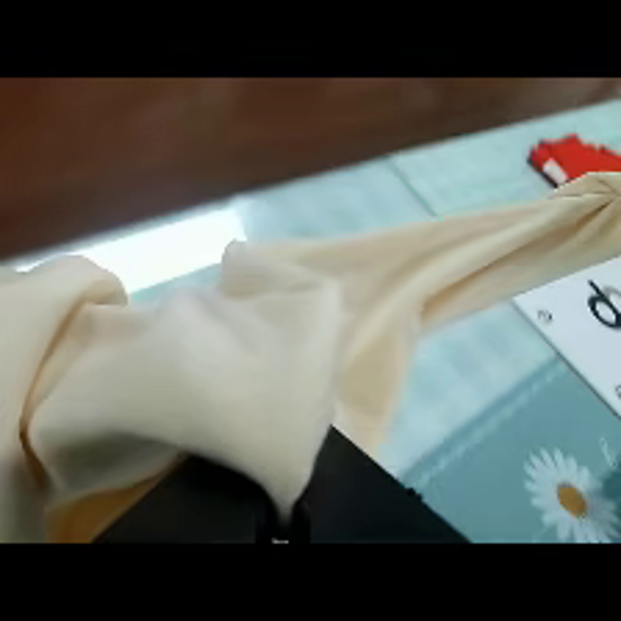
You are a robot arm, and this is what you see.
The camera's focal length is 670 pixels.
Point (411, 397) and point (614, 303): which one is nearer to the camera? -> Point (411, 397)
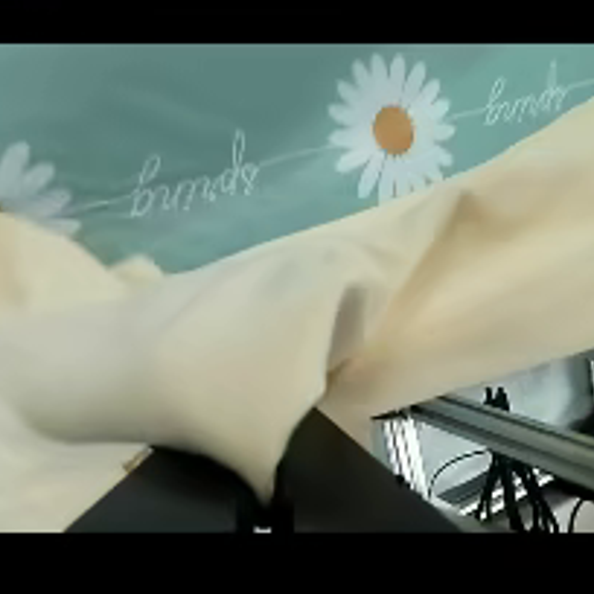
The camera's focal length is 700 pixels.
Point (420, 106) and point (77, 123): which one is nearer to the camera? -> Point (77, 123)
